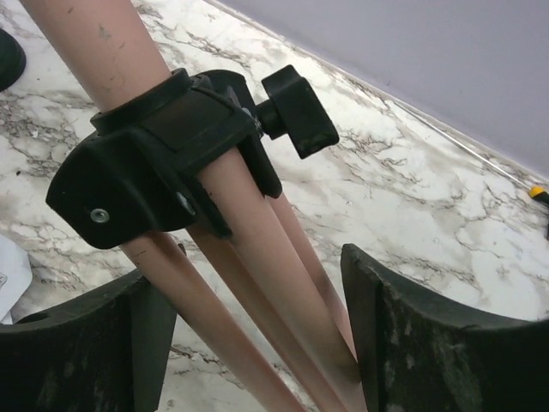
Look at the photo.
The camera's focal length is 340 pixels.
Query: whats the distance to the paper at column 15, row 275 from the gripper fingers
[mm] Just the number.
Result: 238
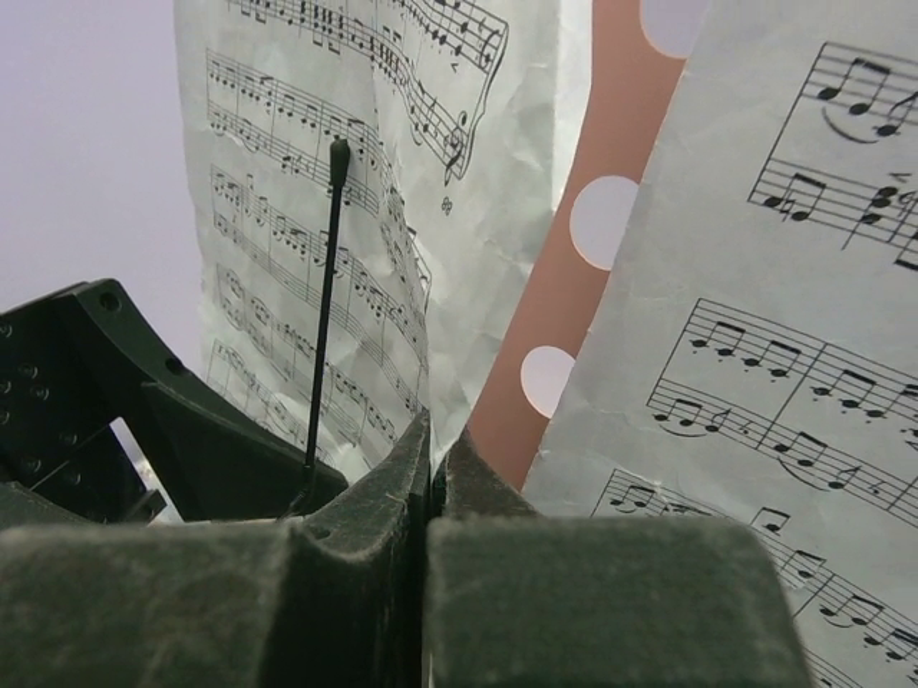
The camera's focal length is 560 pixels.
Query: whats the distance to the paper at column 740, row 390 from the gripper fingers
[mm] Just the number.
Result: 75
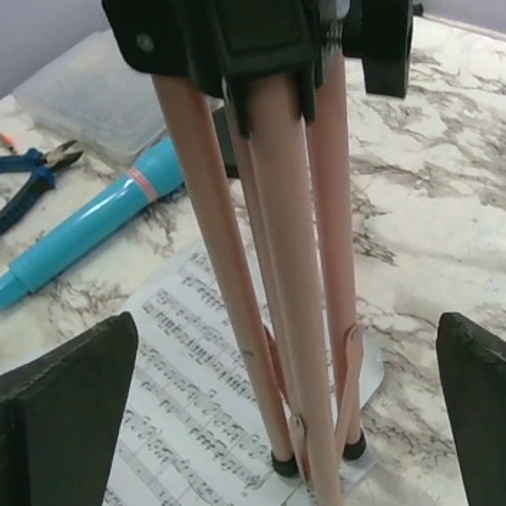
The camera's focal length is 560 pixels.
Query: whats the distance to the paper at column 194, row 489 from the gripper fingers
[mm] Just the number.
Result: 268
